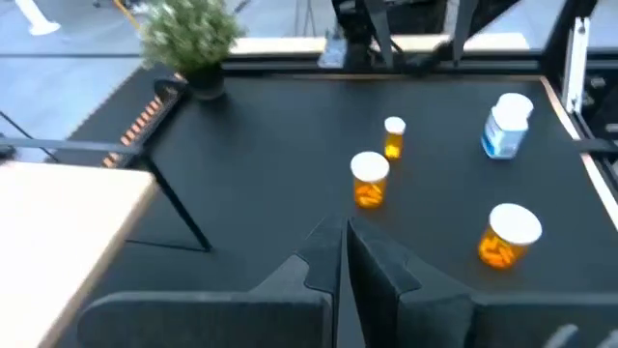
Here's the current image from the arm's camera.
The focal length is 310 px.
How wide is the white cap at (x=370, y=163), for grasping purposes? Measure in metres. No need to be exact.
0.05 metres

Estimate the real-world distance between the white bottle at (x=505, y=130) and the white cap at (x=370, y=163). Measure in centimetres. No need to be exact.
20 centimetres

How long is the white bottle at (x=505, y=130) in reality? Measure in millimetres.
92 millimetres

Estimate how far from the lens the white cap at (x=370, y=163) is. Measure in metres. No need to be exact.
0.40 metres

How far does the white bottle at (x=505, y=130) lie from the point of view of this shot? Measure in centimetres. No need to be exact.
43 centimetres

